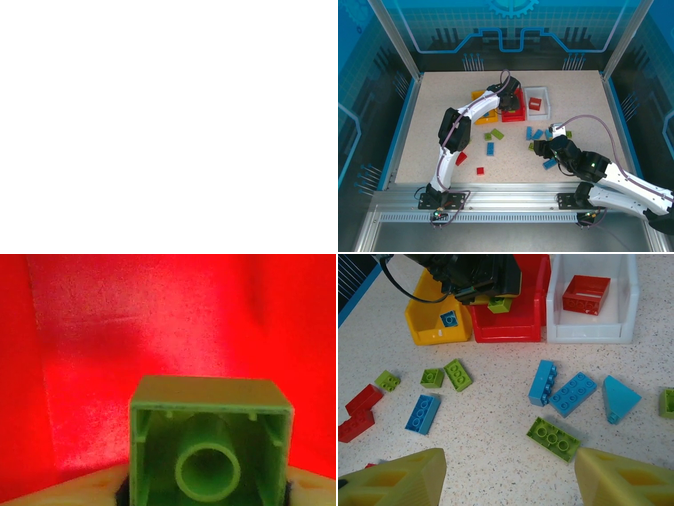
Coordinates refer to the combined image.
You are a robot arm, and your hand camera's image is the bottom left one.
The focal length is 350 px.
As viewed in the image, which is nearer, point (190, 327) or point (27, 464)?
point (27, 464)

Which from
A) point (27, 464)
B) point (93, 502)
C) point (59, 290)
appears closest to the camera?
point (93, 502)

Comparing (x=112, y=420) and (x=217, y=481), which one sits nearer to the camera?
(x=217, y=481)

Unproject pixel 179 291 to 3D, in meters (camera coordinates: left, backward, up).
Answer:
(-0.005, -0.149, 0.039)

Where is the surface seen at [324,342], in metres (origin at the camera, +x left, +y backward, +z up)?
(-0.052, -0.110, 0.012)

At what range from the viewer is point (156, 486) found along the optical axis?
3.31 inches

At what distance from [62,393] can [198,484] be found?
0.293 ft

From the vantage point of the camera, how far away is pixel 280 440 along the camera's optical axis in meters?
0.070

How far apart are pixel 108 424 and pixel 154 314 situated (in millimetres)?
51

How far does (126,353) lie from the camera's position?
0.492 feet

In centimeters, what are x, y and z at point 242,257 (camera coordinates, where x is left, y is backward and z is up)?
(-3.3, -15.0, 5.5)

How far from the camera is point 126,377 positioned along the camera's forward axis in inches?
5.95

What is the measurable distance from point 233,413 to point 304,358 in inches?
2.32

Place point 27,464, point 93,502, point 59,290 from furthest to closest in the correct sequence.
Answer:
point 59,290 > point 27,464 > point 93,502

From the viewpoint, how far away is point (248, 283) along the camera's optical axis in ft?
0.498

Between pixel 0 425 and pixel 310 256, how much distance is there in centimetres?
10.8

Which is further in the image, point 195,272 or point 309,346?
point 195,272

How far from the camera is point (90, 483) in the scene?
3.12 inches

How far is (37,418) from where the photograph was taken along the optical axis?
0.133m

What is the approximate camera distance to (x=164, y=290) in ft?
0.487

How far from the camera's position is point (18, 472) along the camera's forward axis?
0.359 ft

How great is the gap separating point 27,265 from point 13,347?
42mm

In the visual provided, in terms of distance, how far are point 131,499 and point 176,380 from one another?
28 millimetres
